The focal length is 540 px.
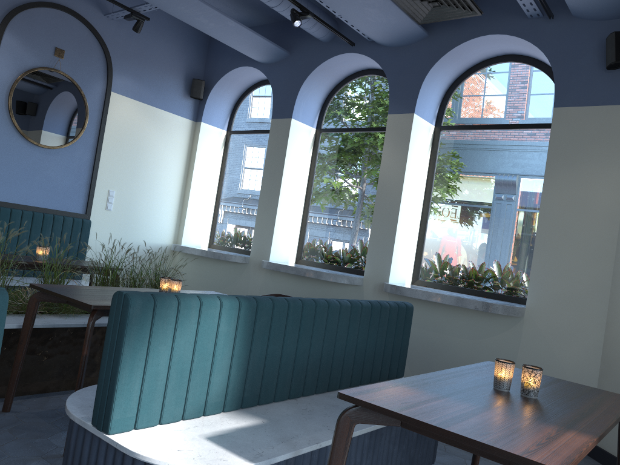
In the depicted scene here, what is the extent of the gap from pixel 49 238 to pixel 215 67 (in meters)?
3.09

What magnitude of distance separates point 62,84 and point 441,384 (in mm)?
5401

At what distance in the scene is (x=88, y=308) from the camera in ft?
9.90

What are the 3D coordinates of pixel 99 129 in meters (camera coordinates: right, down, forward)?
(-2.45, -1.20, 6.25)

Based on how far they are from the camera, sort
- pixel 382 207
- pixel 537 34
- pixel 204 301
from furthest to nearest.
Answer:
pixel 382 207 > pixel 537 34 > pixel 204 301

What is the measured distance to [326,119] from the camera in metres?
6.58

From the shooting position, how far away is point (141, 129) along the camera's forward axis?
6684mm

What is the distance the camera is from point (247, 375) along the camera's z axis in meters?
2.40

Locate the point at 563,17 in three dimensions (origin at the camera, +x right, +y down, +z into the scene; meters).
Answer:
(2.13, -1.81, 4.51)

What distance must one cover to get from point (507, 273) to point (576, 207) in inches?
39.1

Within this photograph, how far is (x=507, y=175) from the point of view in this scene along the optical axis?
514cm

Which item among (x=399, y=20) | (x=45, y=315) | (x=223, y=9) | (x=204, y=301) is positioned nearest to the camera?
(x=204, y=301)

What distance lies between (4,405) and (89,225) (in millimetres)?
3359

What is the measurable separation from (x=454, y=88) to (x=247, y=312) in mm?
4107

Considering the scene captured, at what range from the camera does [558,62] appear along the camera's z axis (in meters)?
4.50

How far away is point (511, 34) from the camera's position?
15.7ft

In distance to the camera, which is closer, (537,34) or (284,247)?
(537,34)

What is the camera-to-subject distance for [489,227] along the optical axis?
5.19 m

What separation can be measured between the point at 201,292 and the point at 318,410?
1791mm

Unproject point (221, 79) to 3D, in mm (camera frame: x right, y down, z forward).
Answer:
(-1178, -2038, 7129)

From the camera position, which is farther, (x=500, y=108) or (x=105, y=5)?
(x=105, y=5)

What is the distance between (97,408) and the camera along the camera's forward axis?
6.34 feet

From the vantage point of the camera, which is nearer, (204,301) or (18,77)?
(204,301)
